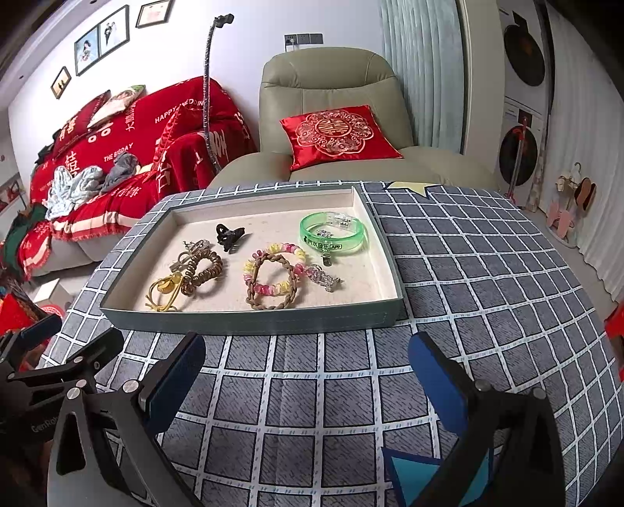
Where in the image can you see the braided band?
(269,281)

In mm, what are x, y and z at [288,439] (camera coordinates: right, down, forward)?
(-11, 113, 127)

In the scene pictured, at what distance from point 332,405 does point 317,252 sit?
16.3cm

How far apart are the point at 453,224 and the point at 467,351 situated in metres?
0.208

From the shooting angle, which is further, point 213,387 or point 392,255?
point 392,255

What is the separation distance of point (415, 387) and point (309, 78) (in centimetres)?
129.9

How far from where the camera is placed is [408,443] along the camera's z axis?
0.374 feet

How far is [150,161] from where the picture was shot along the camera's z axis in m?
1.199

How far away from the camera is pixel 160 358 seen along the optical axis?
177 millimetres

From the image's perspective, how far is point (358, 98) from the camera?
0.957 m

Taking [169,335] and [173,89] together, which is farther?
[173,89]

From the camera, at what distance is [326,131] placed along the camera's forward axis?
0.817 metres

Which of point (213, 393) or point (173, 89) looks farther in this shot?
point (173, 89)

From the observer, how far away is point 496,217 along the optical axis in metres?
0.306

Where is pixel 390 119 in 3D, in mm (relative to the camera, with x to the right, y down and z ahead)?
(424, -733, 986)

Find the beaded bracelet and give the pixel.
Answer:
[275, 249]

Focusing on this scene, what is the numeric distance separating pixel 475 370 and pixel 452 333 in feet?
0.133

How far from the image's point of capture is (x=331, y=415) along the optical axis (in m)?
0.138

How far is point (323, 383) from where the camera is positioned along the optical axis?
0.157 m
